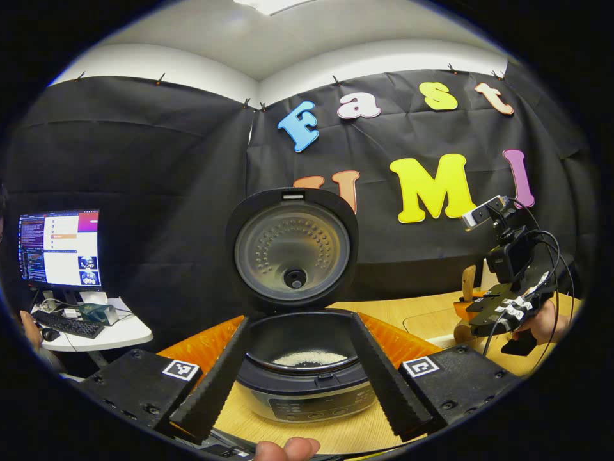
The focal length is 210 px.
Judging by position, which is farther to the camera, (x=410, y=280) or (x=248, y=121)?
(x=248, y=121)

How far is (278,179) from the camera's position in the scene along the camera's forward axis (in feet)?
3.15

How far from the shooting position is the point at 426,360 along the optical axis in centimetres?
6.1

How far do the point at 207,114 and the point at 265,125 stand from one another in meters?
0.35

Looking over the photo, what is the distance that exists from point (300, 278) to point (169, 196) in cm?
73.7

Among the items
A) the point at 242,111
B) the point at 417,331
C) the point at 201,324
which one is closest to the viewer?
the point at 417,331

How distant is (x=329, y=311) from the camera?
34.0 centimetres

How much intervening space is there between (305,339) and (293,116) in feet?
3.63

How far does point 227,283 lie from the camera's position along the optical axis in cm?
90.1

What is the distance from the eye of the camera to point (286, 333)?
31.9cm

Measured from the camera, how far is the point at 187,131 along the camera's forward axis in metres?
0.73

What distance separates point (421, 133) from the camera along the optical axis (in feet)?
2.08

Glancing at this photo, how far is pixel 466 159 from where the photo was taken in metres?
0.55

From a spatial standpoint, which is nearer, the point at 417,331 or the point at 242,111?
the point at 417,331

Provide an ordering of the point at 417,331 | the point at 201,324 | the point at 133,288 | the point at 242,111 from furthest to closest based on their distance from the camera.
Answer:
the point at 242,111
the point at 201,324
the point at 133,288
the point at 417,331

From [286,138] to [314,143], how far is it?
17.9 cm

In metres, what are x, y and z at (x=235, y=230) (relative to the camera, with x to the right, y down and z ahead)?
(-0.104, 0.000, 0.283)

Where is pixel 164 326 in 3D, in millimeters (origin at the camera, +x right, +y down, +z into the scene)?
(-630, 484, 638)

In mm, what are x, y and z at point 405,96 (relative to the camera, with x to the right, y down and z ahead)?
(451, -692, 650)

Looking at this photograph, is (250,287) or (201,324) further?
(201,324)

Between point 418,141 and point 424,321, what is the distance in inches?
28.52

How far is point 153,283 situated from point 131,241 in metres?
0.22

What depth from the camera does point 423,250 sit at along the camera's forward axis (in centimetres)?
65.1
